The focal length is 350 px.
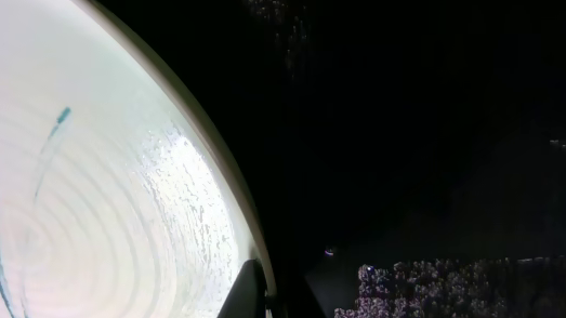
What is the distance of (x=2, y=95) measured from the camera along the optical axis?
0.108m

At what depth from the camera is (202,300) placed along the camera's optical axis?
0.115 meters

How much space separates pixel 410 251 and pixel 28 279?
144mm

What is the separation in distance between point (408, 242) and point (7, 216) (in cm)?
14.2

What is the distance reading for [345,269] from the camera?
98mm

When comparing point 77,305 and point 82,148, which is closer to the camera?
point 82,148

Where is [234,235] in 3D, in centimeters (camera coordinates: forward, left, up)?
(10.0, 1.4, -2.2)

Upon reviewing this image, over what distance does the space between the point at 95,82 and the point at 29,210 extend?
6.2 centimetres

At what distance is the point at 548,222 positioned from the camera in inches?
3.26

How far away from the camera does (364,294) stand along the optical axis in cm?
10.0

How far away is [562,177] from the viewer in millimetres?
78

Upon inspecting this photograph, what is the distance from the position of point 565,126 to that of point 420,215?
34 millimetres

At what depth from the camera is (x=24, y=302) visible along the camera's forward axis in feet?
0.452

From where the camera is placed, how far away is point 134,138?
102 mm

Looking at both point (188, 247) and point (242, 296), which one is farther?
point (188, 247)

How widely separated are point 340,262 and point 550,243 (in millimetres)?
49

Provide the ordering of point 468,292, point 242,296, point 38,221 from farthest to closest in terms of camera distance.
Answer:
1. point 38,221
2. point 468,292
3. point 242,296

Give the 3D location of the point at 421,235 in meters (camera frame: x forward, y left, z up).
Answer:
(0.090, -0.034, -0.019)

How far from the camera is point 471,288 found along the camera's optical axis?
0.307ft

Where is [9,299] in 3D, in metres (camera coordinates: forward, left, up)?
(0.139, 0.115, -0.059)

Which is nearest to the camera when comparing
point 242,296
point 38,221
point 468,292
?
point 242,296

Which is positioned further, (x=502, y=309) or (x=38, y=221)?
(x=38, y=221)
